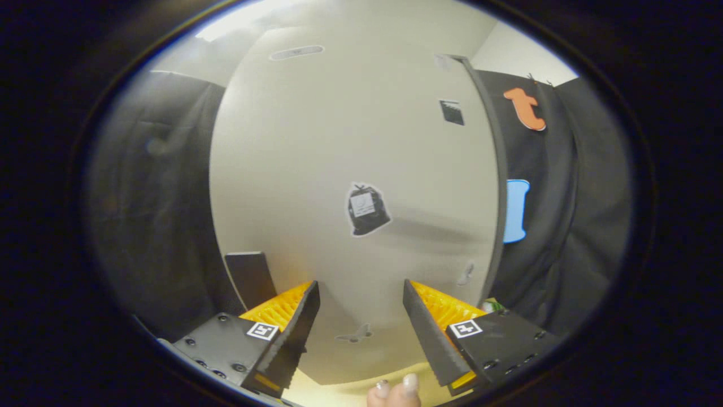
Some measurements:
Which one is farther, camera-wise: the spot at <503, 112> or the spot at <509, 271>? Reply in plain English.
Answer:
Looking at the spot at <503, 112> and the spot at <509, 271>, the one further back is the spot at <509, 271>.
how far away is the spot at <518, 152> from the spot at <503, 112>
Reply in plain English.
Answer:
The 3D distance between the spot at <503, 112> and the spot at <518, 152> comes to 23.1cm.
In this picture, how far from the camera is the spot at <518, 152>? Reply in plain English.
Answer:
The camera is separated from the spot at <518, 152> by 57.0cm.
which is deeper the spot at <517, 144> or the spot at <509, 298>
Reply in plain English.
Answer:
Out of the spot at <517, 144> and the spot at <509, 298>, the one further from the camera is the spot at <509, 298>.
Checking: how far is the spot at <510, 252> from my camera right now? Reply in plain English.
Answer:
From where the picture was taken, the spot at <510, 252> is about 66.7cm away.
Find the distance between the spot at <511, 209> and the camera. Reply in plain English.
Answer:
The range from the camera to the spot at <511, 209> is 63.9cm.
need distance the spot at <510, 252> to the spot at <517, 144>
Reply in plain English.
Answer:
The 3D distance between the spot at <510, 252> and the spot at <517, 144> comes to 57.9cm.
